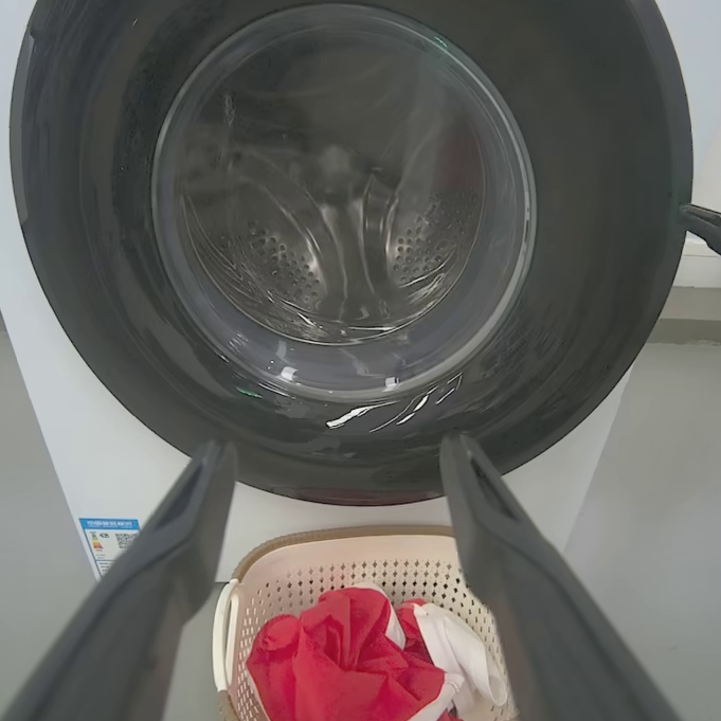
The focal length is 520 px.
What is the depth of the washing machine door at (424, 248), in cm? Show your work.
True size ~ 47.1 cm
Edge pixels: (26, 248), (681, 248)
Size in pixels = 681 - 26 = 655 px
Depth = focal length * true size / size in pixels = 520 * 47.1 / 655 = 37.4 cm
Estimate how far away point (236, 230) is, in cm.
46.4
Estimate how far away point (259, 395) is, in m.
0.484
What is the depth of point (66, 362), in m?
0.475
